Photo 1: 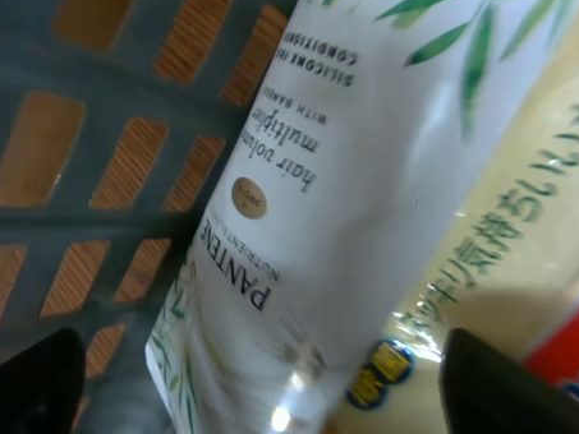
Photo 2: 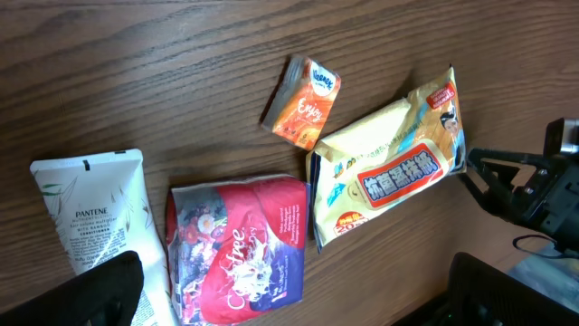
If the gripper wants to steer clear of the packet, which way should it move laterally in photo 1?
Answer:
Left
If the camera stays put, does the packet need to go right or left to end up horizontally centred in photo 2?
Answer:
Left
